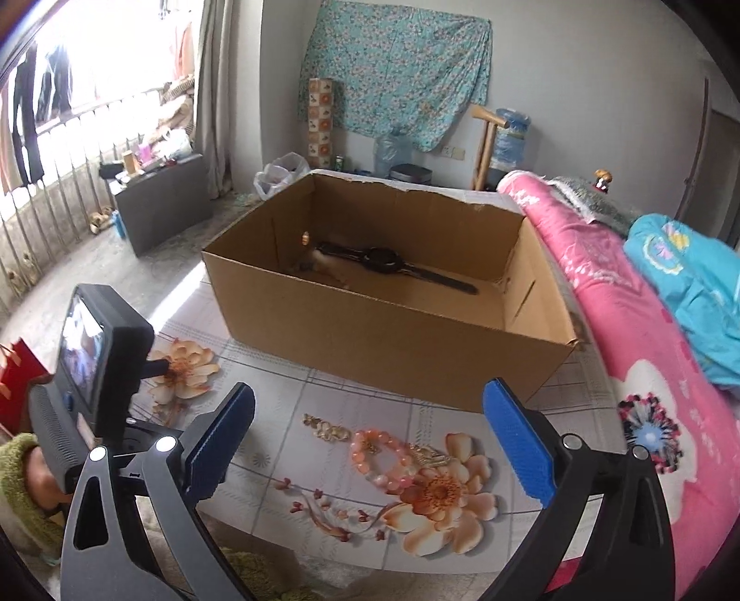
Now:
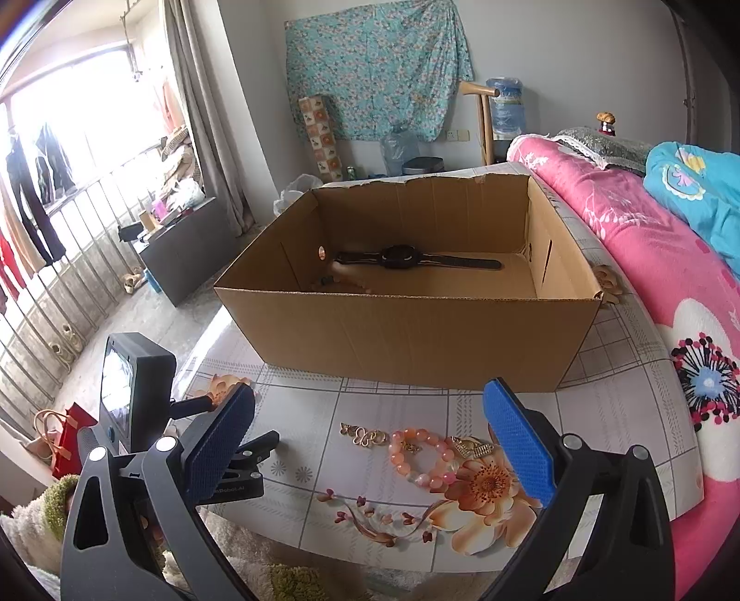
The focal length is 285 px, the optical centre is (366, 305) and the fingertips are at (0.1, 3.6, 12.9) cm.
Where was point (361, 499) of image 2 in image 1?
[318, 492]
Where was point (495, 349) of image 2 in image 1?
[467, 371]
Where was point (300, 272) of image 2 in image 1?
[282, 253]
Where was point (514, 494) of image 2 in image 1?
[463, 505]
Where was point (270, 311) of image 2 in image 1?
[252, 288]
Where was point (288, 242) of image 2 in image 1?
[279, 220]
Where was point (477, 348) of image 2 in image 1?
[451, 367]
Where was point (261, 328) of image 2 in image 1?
[238, 302]
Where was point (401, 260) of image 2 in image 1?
[383, 264]
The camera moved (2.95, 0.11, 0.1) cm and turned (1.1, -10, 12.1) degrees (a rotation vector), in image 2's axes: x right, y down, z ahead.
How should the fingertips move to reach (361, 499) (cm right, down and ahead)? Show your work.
Same point in image 1: (318, 492)
Lens distortion: large, but it mostly cancels out here
Without the rotation = (318, 492) rotated by (-1.1, 10, -12.1) degrees = (409, 500)
Parallax in x = 409 - 361 = 48 px
Pixels from centre = 409 - 366 = 43 px
Depth = (focal length * move right - pixels from centre * move ahead) / parallax = (285 * 2.95 - 43 * 0.1) / 48 = (840.75 - 4.3) / 48 = 836.45 / 48 = 17.4 cm
Right of the camera: about -0.4 cm
Down from the camera: about 14.2 cm
From the fingertips = (right, down, depth) - fingertips = (-0.4, 14.2, 17.4) - (0.1, 3.6, 12.9) = (-0.5, 10.6, 4.5) cm
Would the fingertips close on that exact spot? no
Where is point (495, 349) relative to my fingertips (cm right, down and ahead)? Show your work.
Same point in image 1: (467, 371)
Lens distortion: small
Without the rotation = (467, 371) rotated by (-1.1, 10, -12.1) degrees = (541, 352)
Parallax in x = 541 - 495 = 46 px
Pixels from centre = 541 - 366 = 175 px
Depth = (focal length * move right - pixels from centre * move ahead) / parallax = (285 * 2.95 - 175 * 0.1) / 46 = (840.75 - 17.5) / 46 = 823.25 / 46 = 17.9 cm
Right of the camera: about 8.8 cm
Down from the camera: about 3.0 cm
From the fingertips = (right, down, depth) - fingertips = (8.8, 3.0, 17.9) - (0.1, 3.6, 12.9) = (8.7, -0.6, 5.0) cm
Would the fingertips close on that exact spot? no
